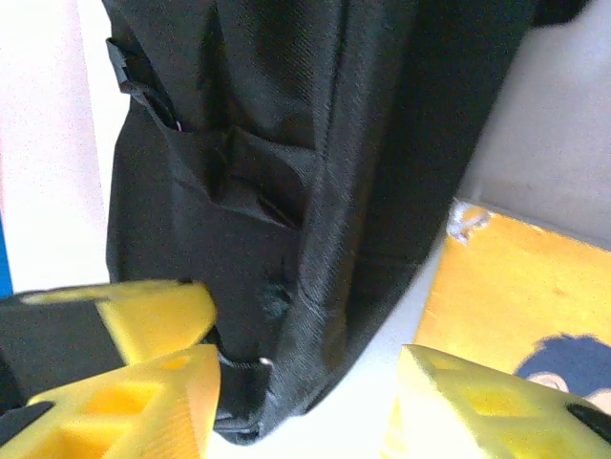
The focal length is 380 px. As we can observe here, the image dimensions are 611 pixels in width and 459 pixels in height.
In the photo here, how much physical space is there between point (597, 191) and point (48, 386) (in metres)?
0.181

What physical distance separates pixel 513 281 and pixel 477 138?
0.176 ft

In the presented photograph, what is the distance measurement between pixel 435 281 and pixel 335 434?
136 millimetres

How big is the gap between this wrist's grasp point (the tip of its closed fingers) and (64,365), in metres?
0.079

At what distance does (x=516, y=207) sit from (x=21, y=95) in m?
0.670

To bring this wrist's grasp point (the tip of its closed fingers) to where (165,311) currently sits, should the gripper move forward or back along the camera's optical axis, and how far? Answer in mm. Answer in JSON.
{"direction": "forward", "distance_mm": 36}

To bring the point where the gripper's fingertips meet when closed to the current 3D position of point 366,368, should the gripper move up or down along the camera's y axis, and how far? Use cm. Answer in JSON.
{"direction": "down", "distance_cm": 4.2}

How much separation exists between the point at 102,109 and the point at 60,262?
24.9 cm

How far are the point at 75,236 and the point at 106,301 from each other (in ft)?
1.853

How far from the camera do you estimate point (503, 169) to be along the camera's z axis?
0.448ft

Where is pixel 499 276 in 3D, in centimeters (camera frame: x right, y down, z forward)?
(6.9, 1.7, 13.0)

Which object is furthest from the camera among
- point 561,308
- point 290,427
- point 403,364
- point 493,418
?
point 290,427

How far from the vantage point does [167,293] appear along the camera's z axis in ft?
0.436

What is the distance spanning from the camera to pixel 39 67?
0.560 metres

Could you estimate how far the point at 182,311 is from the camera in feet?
0.441

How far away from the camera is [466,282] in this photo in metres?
0.139

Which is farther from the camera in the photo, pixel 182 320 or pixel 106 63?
pixel 106 63

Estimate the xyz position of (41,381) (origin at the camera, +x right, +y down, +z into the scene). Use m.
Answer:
(-0.080, 0.047, 0.113)

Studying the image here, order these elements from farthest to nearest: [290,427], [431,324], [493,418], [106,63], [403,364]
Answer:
[106,63]
[290,427]
[431,324]
[403,364]
[493,418]

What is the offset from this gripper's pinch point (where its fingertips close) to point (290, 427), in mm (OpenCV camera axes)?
(-10, 108, 171)

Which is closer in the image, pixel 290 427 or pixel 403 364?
pixel 403 364

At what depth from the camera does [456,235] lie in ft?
0.460

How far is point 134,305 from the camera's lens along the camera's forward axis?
0.399 feet

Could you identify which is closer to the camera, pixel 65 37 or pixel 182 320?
pixel 182 320

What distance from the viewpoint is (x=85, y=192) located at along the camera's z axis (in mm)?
603

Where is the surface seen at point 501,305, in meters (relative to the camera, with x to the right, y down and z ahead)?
(0.070, 0.027, 0.131)

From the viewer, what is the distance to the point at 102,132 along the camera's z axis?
21.30 inches
